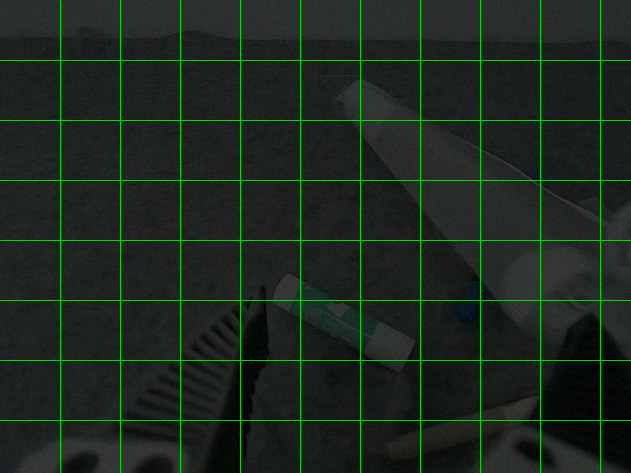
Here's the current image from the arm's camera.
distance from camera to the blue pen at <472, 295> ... 24.6 cm
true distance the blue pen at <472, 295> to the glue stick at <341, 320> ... 7.8 cm
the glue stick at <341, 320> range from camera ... 22.2 cm
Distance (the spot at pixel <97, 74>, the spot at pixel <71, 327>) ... 23.5 cm
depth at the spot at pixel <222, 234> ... 27.7 cm
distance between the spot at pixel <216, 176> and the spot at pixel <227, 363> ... 22.6 cm
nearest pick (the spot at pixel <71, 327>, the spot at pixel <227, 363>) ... the spot at pixel <227, 363>
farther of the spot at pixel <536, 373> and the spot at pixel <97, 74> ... the spot at pixel <97, 74>
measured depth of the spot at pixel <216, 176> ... 30.5 cm
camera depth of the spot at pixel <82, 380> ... 22.3 cm
